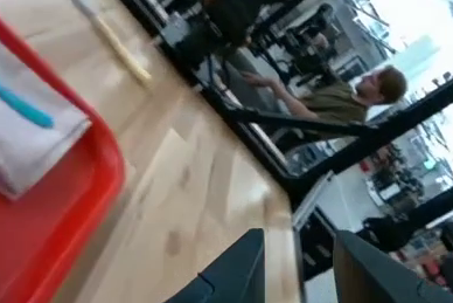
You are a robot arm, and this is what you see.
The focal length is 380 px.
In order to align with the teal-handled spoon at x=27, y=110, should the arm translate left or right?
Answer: left
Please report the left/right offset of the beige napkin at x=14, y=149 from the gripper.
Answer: 19.6 cm left
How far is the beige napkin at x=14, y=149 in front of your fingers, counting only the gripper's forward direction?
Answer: 16.7 cm
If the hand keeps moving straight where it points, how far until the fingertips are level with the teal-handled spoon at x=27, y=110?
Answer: 21.7 cm
